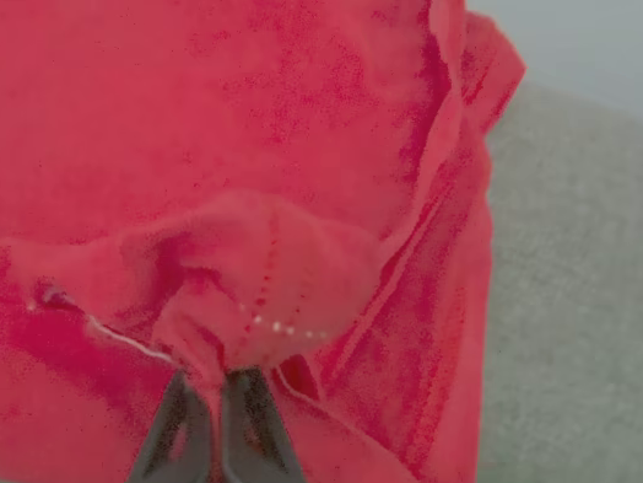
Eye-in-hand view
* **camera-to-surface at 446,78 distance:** 19.8 cm
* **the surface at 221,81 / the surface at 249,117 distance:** 1.7 cm
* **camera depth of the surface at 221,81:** 19.5 cm
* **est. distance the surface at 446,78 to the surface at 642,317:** 9.3 cm
